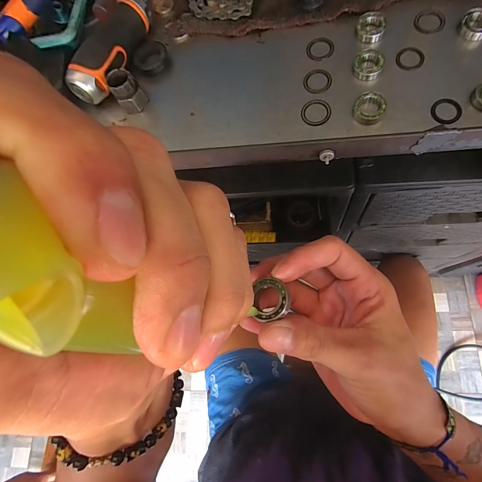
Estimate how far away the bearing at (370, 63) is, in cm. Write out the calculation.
Edge pixels: (352, 64), (384, 64)
True size ≈ 2.8 cm
Size in the image = 384 - 352 = 32 px
Focal length ≈ 290 px
Distance = focal length * true size / size in the image = 290 * 2.8 / 32 = 25.4 cm
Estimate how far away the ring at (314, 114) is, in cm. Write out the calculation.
Edge pixels: (300, 113), (331, 113)
True size ≈ 2.7 cm
Size in the image = 331 - 300 = 31 px
Distance = focal length * true size / size in the image = 290 * 2.7 / 31 = 25.3 cm
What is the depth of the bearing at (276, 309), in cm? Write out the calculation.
Edge pixels: (268, 277), (268, 322)
True size ≈ 2.6 cm
Size in the image = 322 - 277 = 45 px
Distance = focal length * true size / size in the image = 290 * 2.6 / 45 = 16.8 cm
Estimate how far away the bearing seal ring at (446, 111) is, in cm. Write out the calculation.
Edge pixels: (429, 111), (462, 111)
True size ≈ 2.7 cm
Size in the image = 462 - 429 = 33 px
Distance = focal length * true size / size in the image = 290 * 2.7 / 33 = 23.7 cm
